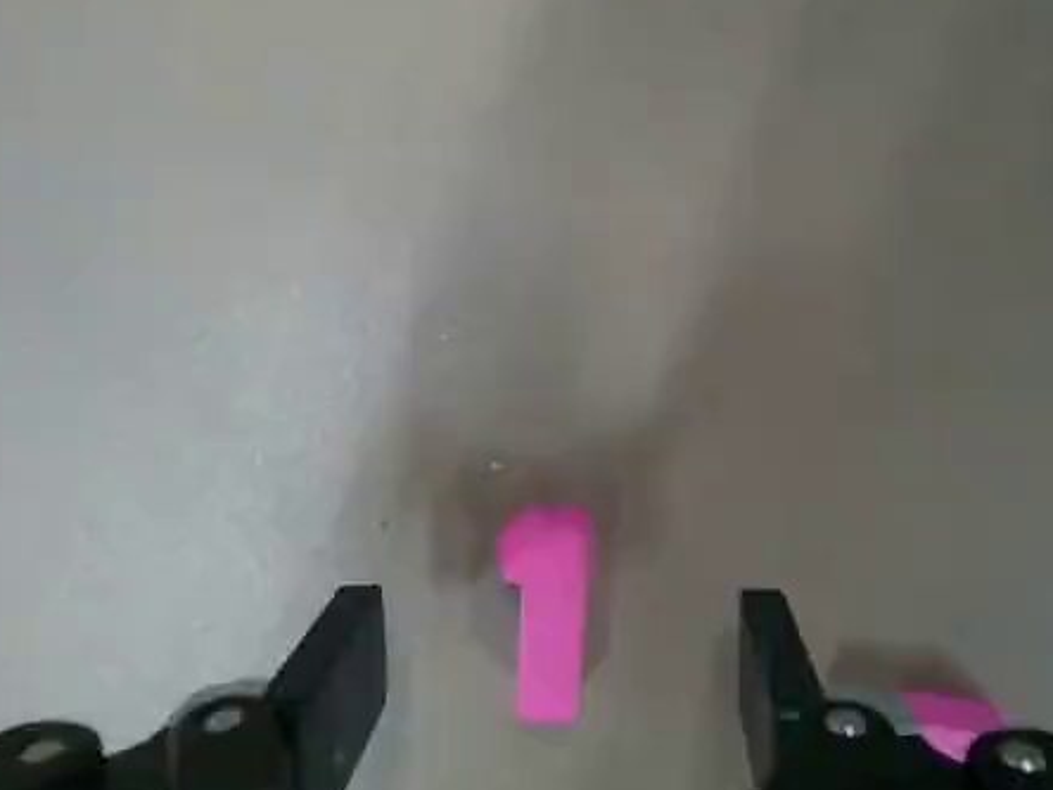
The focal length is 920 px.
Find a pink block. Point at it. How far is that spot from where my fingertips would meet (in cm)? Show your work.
Where the fingertips would meet: pixel (565, 625), depth: about 15.6 cm
Pink block: pixel (549, 539), depth: about 16.3 cm
Forward = object depth - fingertip depth = 16.3 - 15.6 = 0.7 cm
Right of the fingertips: about -0.3 cm
Down from the fingertips: about -1.3 cm
Straight-line distance = sqrt(forward^2 + right^2 + down^2) = sqrt(0.7^2 + (-0.3)^2 + (-1.3)^2) = 1.5 cm
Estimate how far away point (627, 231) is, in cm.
16.5
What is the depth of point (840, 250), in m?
0.165
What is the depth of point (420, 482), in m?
0.172
